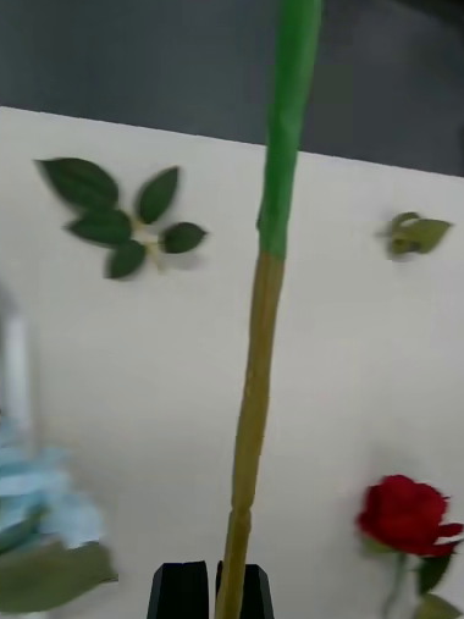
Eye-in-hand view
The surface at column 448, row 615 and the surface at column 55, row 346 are 0.428 metres apart.
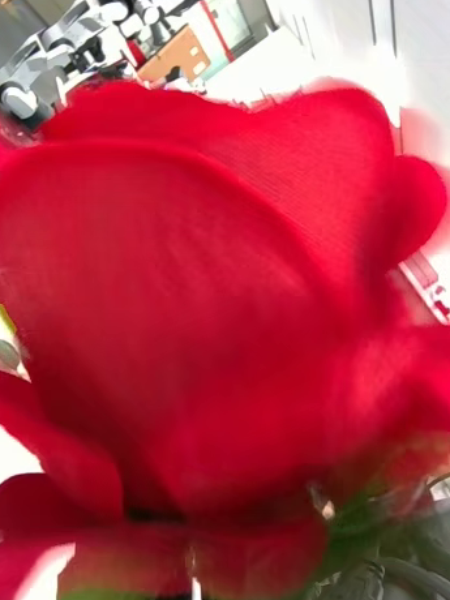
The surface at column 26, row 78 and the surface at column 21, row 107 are 0.157 metres apart.
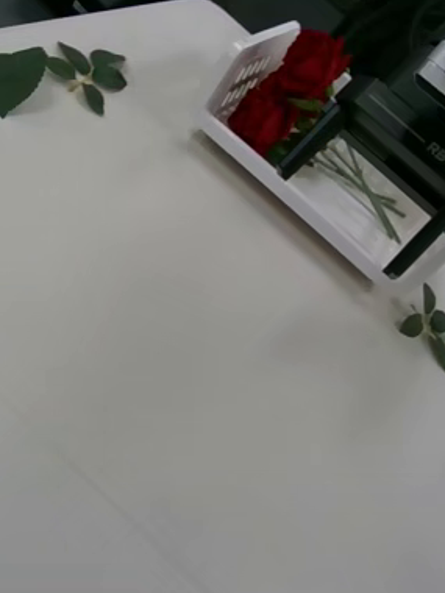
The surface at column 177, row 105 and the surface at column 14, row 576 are 0.600 metres apart.
